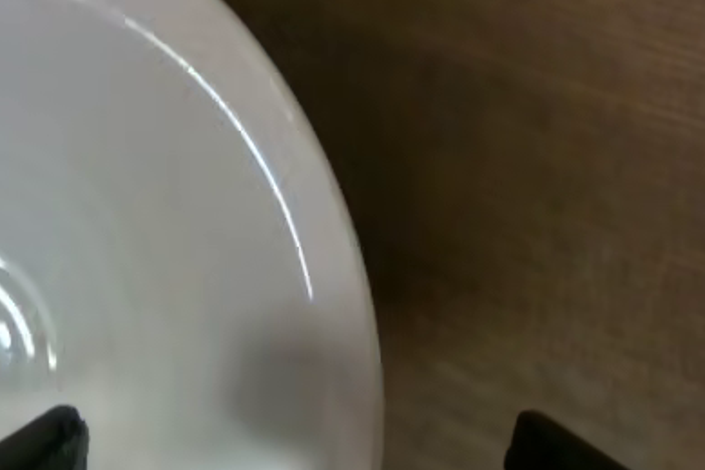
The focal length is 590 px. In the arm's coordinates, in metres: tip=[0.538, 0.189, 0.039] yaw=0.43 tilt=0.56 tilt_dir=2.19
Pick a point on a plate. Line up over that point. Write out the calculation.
Plate: pixel (15, 124)
Going straight down, the gripper lands at: (315, 396)
Error right in the image ≈ -0.068 m
Error up in the image ≈ 0.062 m
Image right, in the arm's axes = (cos(yaw), sin(yaw)) = (cos(0.43), sin(0.43)) = (0.909, 0.417)
Image up, in the arm's axes = (-sin(yaw), cos(yaw)) = (-0.417, 0.909)
Move = error right × image right + error up × image up = -0.068 × (0.909, 0.417) + 0.062 × (-0.417, 0.909) = (-0.088, 0.028) m
Target = tip + move = (0.538, 0.189) + (-0.088, 0.028) = (0.450, 0.217) m
Length of the move = √((-0.088)² + 0.028²) = 0.092 m
Lined up to begin with (within 0.02 m)? 0.092 ≥ 0.02, so no
